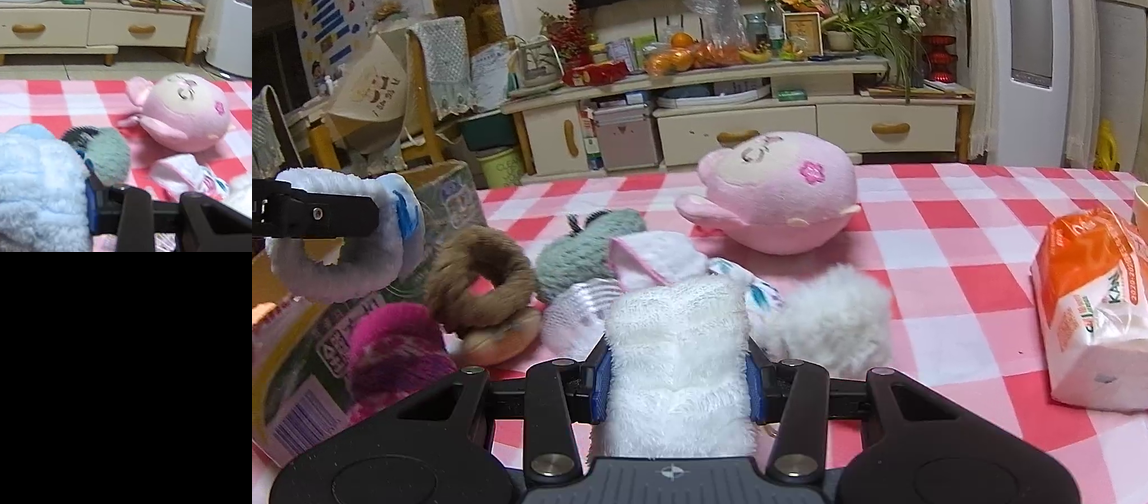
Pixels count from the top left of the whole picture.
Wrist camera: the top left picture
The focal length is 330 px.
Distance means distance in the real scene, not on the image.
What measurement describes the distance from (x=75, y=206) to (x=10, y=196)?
0.023 m

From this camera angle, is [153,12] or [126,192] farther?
[153,12]

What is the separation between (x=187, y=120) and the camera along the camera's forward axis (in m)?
0.356

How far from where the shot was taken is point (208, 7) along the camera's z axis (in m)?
1.502

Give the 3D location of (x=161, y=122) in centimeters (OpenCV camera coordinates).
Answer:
(3.8, -0.3, 34.9)

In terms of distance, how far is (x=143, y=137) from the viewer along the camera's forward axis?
1.374ft

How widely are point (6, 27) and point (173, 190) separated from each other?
1.184 metres

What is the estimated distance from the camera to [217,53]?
1.599m

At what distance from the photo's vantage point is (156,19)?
1.465 m

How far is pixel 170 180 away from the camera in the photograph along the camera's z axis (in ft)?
0.919

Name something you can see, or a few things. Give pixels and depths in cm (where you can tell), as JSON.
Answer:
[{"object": "light blue fluffy ring", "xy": [31, 183]}, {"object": "TV stand", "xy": [18, 7], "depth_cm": 120.9}]

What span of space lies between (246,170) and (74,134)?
22.8 cm

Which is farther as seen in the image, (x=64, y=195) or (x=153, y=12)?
(x=153, y=12)

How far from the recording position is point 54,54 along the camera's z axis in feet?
4.982

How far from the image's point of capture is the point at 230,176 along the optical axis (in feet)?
1.270

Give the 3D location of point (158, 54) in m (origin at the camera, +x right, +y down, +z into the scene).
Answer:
(0.179, -0.371, 1.716)

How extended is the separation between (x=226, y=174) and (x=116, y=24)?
45.13 inches

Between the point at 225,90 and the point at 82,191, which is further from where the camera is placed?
the point at 225,90
